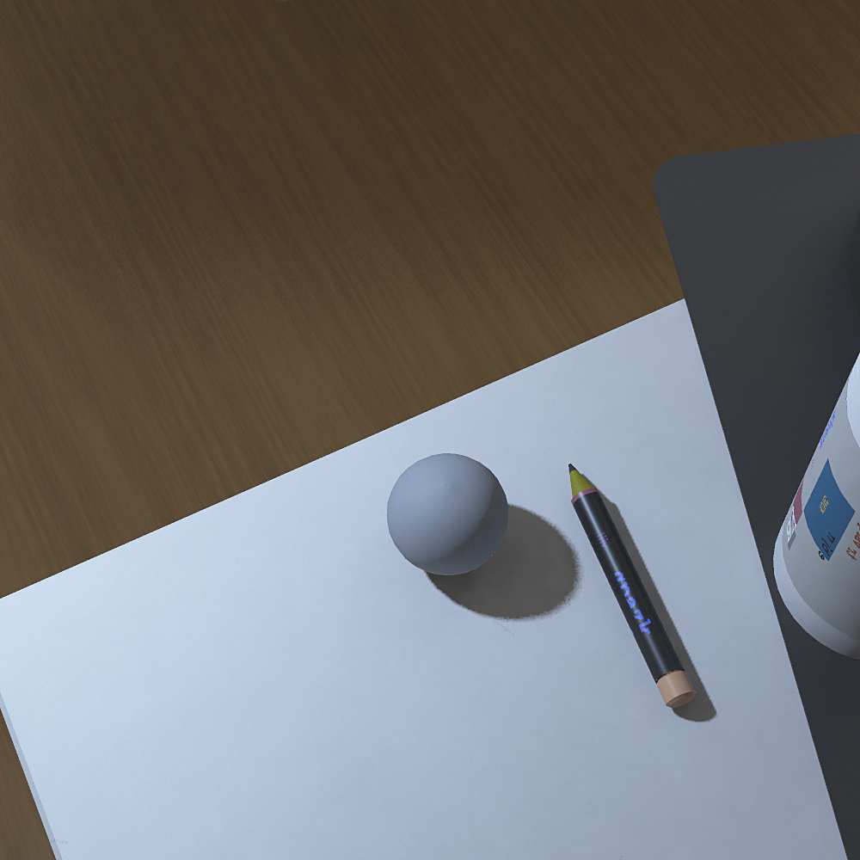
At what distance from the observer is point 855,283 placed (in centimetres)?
52.8

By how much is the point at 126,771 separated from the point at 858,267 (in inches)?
12.10

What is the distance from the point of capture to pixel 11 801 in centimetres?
120.4

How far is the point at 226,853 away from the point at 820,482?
0.687 ft

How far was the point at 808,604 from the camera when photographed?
0.46m

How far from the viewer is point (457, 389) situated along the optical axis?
1.40m

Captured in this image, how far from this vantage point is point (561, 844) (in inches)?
17.33

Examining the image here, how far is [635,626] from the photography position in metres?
0.47

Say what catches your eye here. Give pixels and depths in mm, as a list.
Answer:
- pen (630,592): 470 mm

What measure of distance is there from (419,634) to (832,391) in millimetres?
173

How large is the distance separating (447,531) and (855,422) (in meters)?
0.13

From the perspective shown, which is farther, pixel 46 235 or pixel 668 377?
pixel 46 235

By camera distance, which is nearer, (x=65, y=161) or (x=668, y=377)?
(x=668, y=377)

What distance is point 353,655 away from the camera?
0.47 metres

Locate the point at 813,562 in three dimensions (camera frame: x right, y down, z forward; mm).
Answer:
(117, 41, 443)

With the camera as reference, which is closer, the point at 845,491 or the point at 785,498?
the point at 845,491

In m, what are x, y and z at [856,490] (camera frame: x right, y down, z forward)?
(0.117, 0.017, 0.399)

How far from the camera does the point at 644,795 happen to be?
448mm
